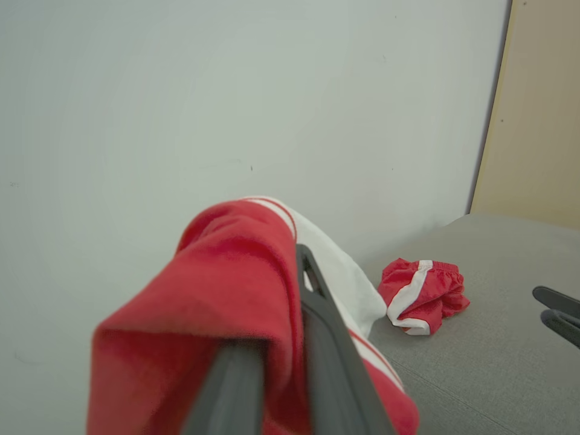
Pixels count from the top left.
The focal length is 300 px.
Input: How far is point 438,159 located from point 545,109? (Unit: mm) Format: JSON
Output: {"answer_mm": 500}
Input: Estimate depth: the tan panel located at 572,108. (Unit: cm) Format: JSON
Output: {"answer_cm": 114.8}
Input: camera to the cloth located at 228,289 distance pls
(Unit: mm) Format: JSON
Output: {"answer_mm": 71}
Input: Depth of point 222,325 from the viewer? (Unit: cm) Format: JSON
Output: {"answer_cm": 6.4}
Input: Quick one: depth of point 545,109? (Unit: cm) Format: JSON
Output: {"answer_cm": 121.4}
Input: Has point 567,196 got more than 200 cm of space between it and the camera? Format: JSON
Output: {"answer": false}
